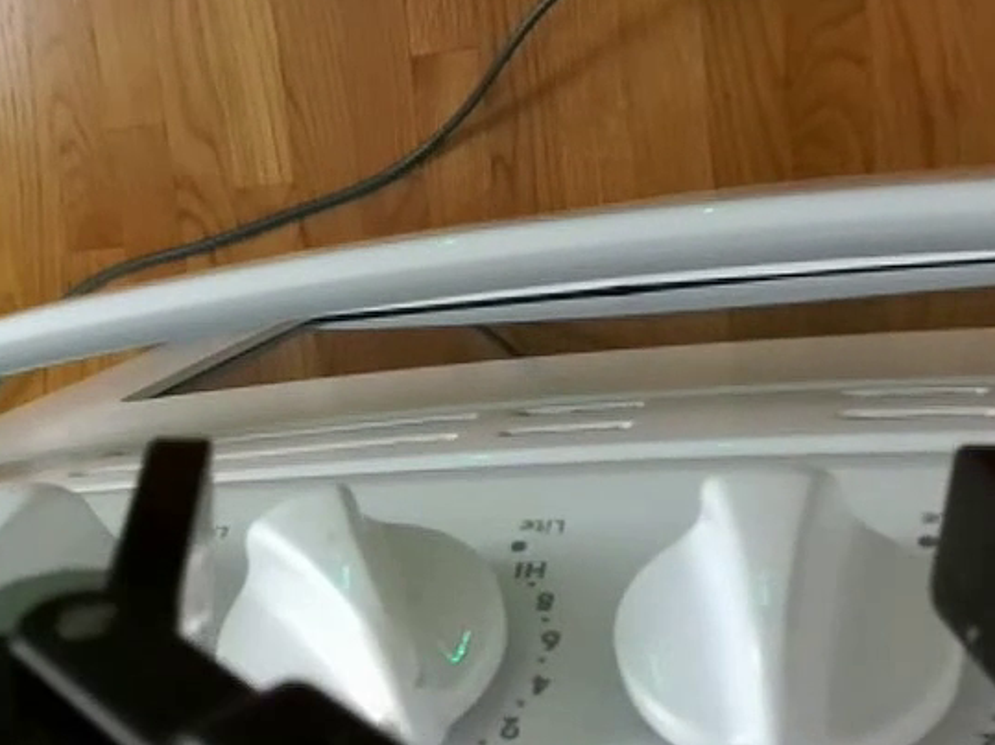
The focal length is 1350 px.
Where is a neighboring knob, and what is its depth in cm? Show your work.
Location: (785, 644)
Edges: (667, 549), (921, 735)
Size in the image = sqrt((921 - 667)**2 + (735 - 549)**2) = 315 px
Real size ~ 4.7 cm
Depth = focal length * real size / size in the image = 1350 * 4.7 / 315 = 20.1 cm
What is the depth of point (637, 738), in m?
0.213
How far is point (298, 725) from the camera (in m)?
0.094
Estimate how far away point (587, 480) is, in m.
0.273
